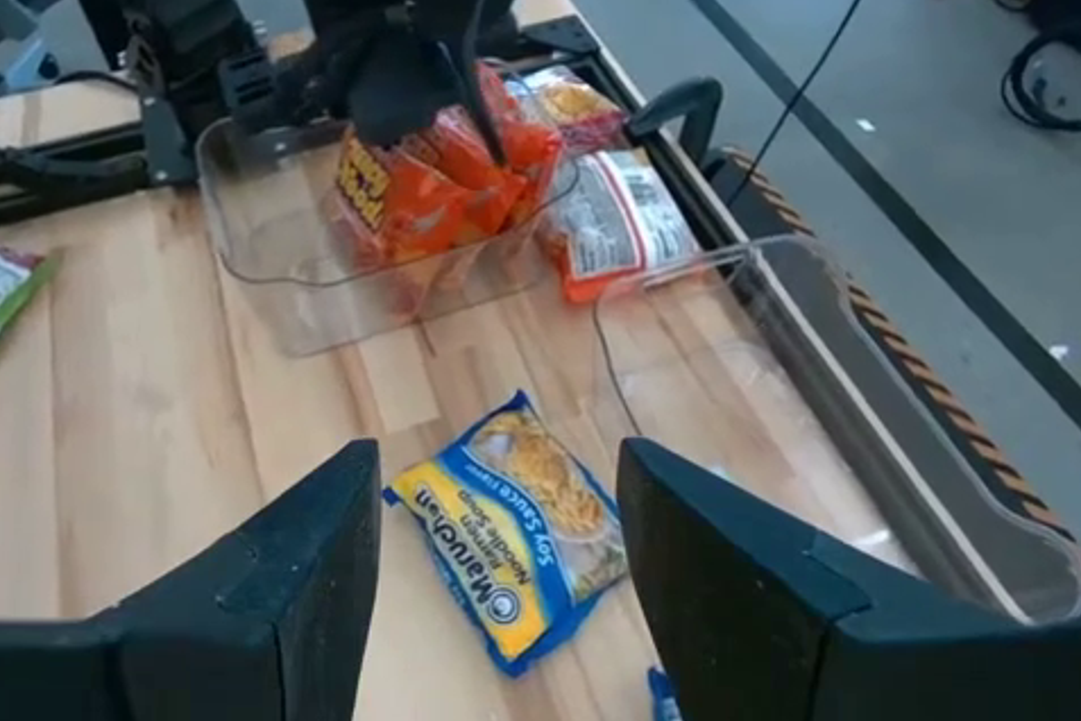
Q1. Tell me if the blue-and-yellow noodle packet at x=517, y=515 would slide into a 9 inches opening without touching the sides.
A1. yes

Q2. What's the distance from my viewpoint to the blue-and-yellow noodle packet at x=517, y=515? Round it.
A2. 0.45 meters

